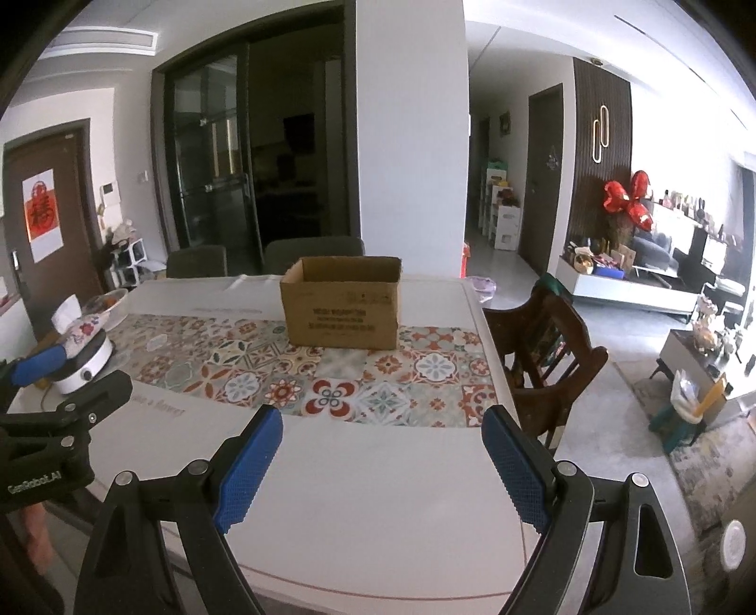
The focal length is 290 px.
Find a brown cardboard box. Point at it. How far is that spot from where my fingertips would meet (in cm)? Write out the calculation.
Where the fingertips would meet: at (385, 406), depth ≈ 12.9 cm
Brown cardboard box: at (339, 302), depth ≈ 54.0 cm
Forward = object depth − fingertip depth = 54.0 − 12.9 = 41.1 cm
Right of the fingertips ≈ -8.1 cm
Down from the fingertips ≈ -8.1 cm
Straight-line distance = √(forward² + right² + down²) = √(41.1² + (-8.1)² + (-8.1)²) = 42.7 cm
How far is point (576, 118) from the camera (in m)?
1.54
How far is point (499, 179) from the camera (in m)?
3.56
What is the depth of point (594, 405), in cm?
126.4
